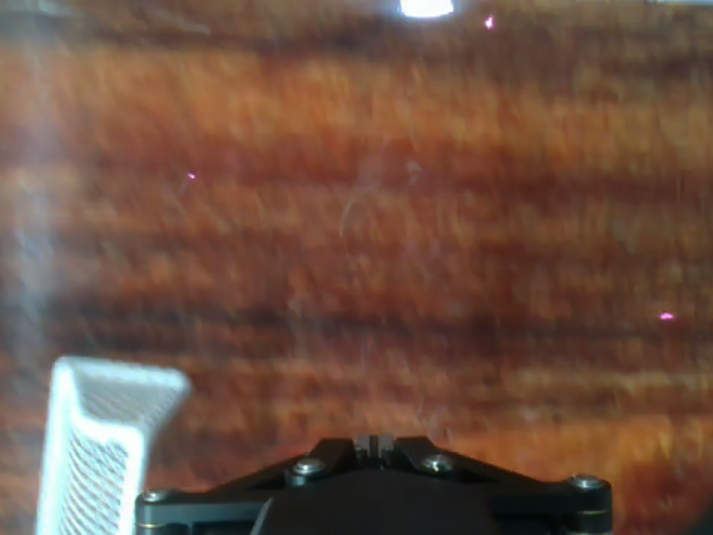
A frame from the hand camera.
Q1. Camera-to-spot at (404, 332) range, in metres? Roughly is fine. Reply in plain English.
A1. Roughly 0.31m from the viewpoint.

Q2. the depth at the spot at (72, 280), in metres? Roughly is fine. Reply in plain English.
A2. It's about 0.31m away.

Q3. Can you tell how far the spot at (333, 412) is from the camera, in metres? Roughly is fine. Reply in plain English.
A3. Approximately 0.32m.

Q4. distance the spot at (404, 332) and the spot at (333, 412)
(Unit: metres) Roughly is fine. Reply in plain English.
A4. That's roughly 0.05m.

Q5. If you measured straight from the spot at (103, 112) to the spot at (450, 107) with a ruler, what would you get, in metres? Roughly is fine. Reply in plain English.
A5. Roughly 0.15m in a straight line.

